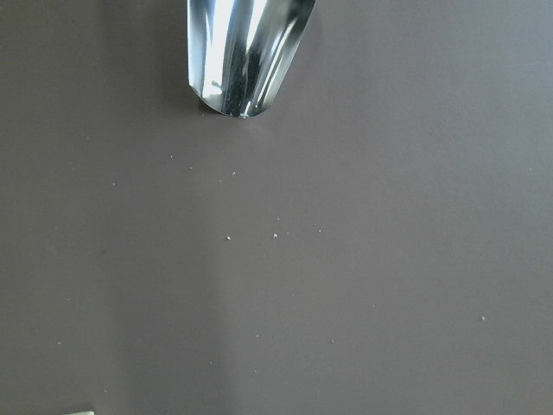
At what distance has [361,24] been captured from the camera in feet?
1.07

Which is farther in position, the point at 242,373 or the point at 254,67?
the point at 242,373

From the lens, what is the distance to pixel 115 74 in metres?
0.33

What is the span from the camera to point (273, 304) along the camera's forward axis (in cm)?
33.9

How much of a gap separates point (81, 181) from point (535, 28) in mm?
397

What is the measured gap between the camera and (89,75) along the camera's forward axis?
0.33m

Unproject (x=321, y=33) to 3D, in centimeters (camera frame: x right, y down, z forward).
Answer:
(3.6, -14.2, 32.8)

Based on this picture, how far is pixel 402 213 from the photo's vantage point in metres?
0.34

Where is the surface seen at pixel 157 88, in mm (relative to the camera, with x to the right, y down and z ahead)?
(-99, -97, 330)

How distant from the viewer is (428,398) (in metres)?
0.34

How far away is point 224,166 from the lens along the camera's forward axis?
333 millimetres

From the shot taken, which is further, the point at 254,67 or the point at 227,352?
the point at 227,352

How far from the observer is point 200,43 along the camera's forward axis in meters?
0.31

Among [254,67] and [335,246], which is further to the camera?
[335,246]

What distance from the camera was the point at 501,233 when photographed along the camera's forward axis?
33.6 cm

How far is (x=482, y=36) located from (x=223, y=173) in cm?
24.2

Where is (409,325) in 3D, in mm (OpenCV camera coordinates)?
(112, 101, 339)

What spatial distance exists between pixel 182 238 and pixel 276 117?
128mm

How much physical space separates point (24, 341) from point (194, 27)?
298mm

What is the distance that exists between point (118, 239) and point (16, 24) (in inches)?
7.73

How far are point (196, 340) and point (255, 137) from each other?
178mm
